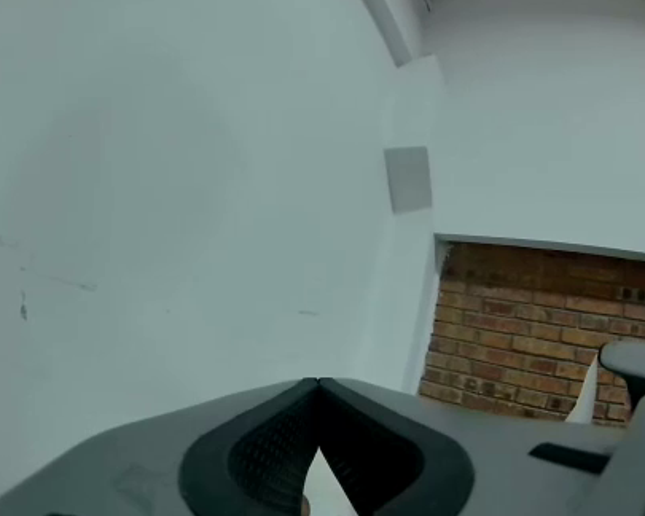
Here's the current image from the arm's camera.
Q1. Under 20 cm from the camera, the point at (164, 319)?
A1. Nope.

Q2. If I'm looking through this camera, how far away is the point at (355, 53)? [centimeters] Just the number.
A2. 58.7

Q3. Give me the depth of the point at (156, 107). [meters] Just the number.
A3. 0.224

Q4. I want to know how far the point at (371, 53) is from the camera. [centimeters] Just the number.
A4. 67.3

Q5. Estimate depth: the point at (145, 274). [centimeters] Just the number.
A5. 24.1

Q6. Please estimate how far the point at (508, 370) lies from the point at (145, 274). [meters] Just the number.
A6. 1.021

